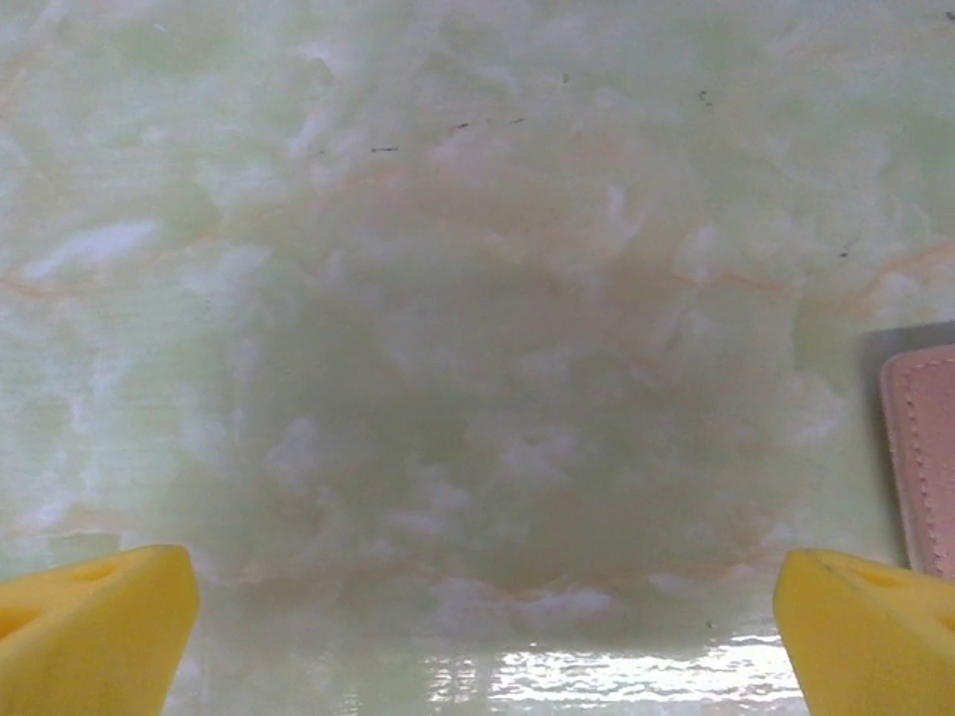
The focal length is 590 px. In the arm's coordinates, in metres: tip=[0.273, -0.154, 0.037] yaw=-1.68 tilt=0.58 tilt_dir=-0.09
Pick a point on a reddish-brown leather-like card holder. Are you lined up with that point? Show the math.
Reddish-brown leather-like card holder: pixel (919, 376)
Where the gripper would land: (486, 511)
Gap right in the picture ≈ 0.088 m
Gap up in the picture ≈ 0.028 m
Picture right, in the arm's axes = (cos(yaw), sin(yaw)) = (cos(-1.68), sin(-1.68)) = (-0.109, -0.994)
Picture up, in the arm's axes = (-sin(yaw), cos(yaw)) = (0.994, -0.109)
Move = gap right · picture right + gap up · picture up = 0.088 · (-0.109, -0.994) + 0.028 · (0.994, -0.109) = (0.018, -0.091) m
New position = tip + move = (0.273, -0.154) + (0.018, -0.091) = (0.291, -0.245) m
Length of the move = √(0.018² + (-0.091)²) = 0.093 m
Lined up (within 0.02 m)? 0.093 ≥ 0.02, so no
